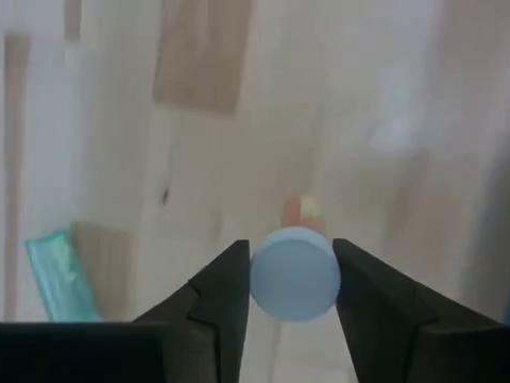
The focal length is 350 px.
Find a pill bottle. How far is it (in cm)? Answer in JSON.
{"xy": [291, 276], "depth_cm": 9.5}
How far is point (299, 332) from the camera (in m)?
0.200
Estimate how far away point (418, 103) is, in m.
0.174
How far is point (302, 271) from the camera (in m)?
0.095
